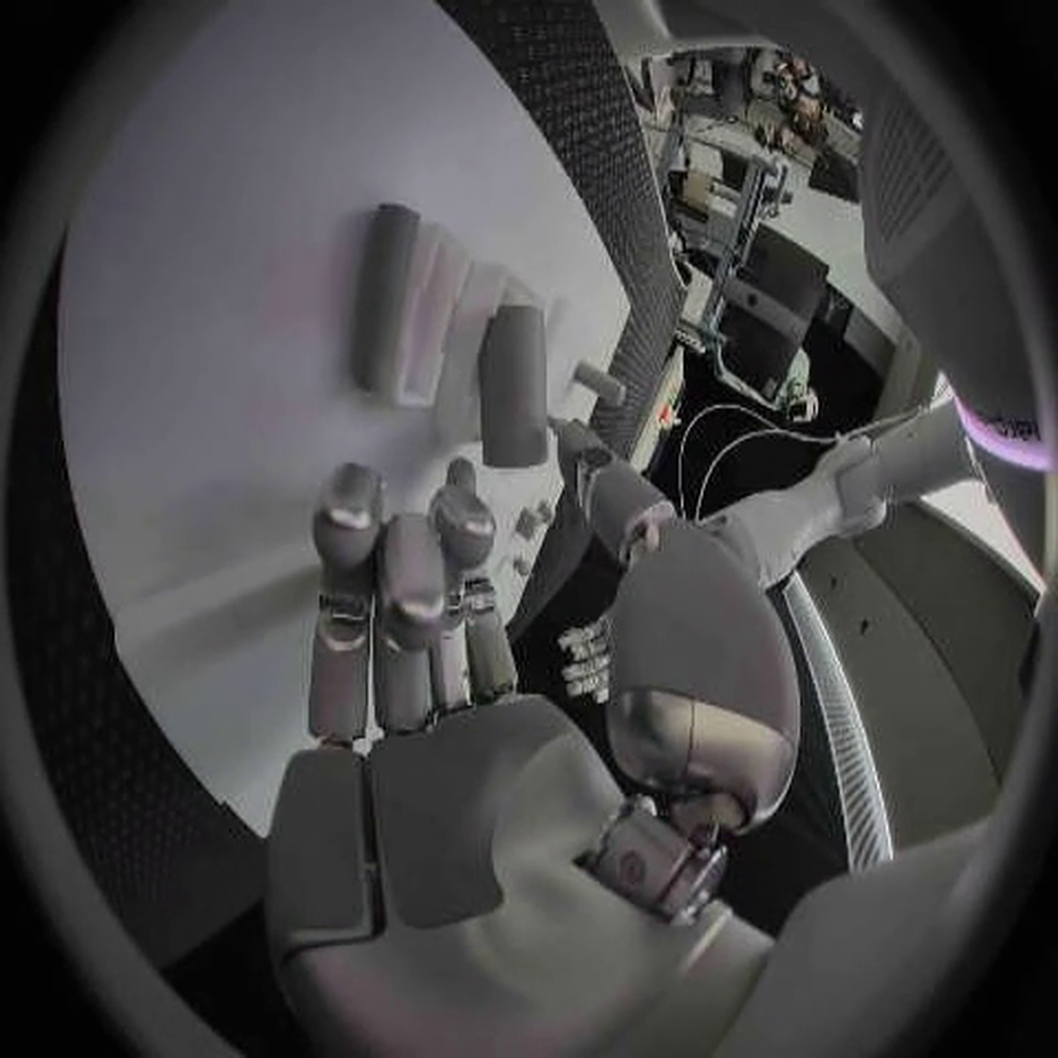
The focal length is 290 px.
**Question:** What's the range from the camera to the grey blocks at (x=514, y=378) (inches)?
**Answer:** 5

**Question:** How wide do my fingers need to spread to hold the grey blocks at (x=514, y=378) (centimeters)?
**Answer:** 3

